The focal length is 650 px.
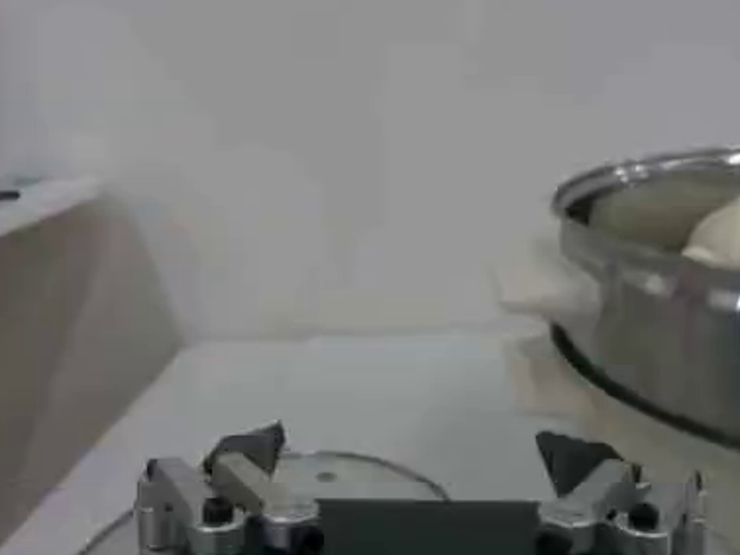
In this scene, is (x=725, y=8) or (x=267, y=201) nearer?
(x=725, y=8)

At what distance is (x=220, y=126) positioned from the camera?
71.8 cm

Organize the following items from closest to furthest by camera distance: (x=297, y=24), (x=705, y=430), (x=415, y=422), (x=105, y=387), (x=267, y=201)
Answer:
(x=705, y=430)
(x=415, y=422)
(x=297, y=24)
(x=267, y=201)
(x=105, y=387)

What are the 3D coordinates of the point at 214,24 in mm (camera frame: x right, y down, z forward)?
(-163, -267, 684)

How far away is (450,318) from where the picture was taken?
0.748 meters

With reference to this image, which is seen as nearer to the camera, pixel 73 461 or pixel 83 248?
pixel 83 248

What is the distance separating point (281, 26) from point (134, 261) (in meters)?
0.330

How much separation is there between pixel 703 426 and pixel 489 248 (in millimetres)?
472

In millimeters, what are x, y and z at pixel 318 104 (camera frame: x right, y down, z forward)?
(-55, -185, 696)

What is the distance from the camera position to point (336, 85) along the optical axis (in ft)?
2.250

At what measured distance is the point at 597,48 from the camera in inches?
24.84

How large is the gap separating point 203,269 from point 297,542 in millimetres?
685

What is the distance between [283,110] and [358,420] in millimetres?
341

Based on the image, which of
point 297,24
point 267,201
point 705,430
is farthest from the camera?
point 267,201

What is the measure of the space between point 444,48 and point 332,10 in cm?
12.1

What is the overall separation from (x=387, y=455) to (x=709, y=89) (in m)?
0.468

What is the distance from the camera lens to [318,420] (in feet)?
1.944

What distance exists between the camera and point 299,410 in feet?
2.005

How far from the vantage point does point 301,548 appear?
122mm

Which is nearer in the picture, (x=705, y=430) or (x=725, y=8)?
(x=705, y=430)

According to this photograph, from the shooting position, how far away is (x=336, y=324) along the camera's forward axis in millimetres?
774

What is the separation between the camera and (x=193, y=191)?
2.453 ft

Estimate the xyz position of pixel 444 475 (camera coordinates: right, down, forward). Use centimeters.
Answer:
(5.8, 15.3, 49.7)
